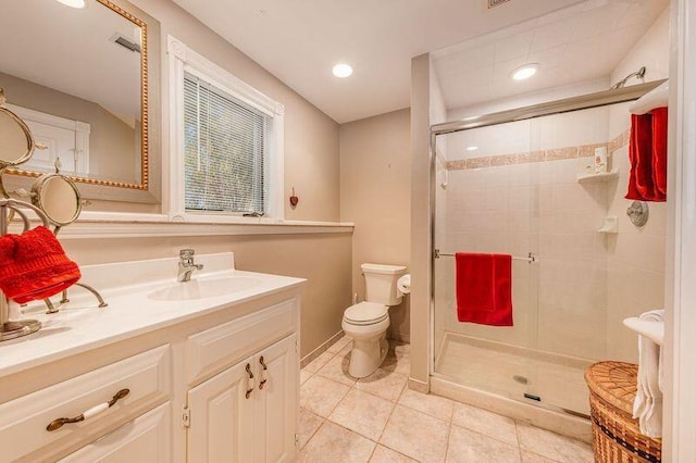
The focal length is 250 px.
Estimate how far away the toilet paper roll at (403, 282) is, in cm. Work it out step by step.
Opposite edges: (405, 273), (405, 294)
Real size ≈ 18.1 cm
Size in the image = 294 − 273 = 21 px
Distance from the camera = focal length × real size / size in the image = 250 × 18.1 / 21 = 215.5 cm
